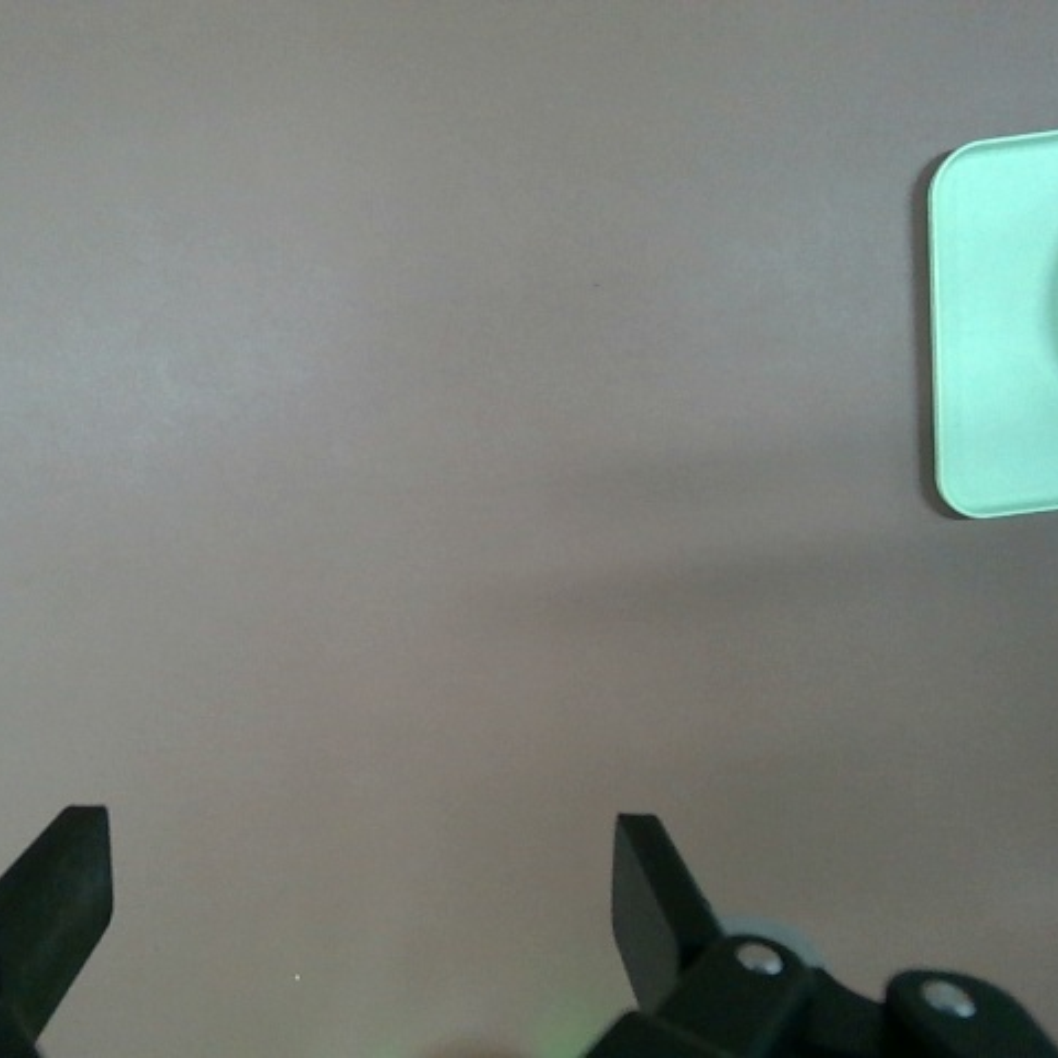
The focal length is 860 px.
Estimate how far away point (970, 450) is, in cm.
62.5
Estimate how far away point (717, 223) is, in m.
0.606
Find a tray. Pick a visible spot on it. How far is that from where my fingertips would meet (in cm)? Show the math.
Where the fingertips would meet: at (363, 861), depth ≈ 16.4 cm
Tray: at (1019, 203), depth ≈ 59.9 cm
Ahead = object depth - fingertip depth = 59.9 - 16.4 = 43.5 cm
Right of the fingertips ≈ 43.6 cm
Down from the fingertips ≈ -29.9 cm
Distance = √(ahead² + right² + down²) = √(43.5² + 43.6² + (-29.9)²) = 68.5 cm
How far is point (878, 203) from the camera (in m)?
0.603
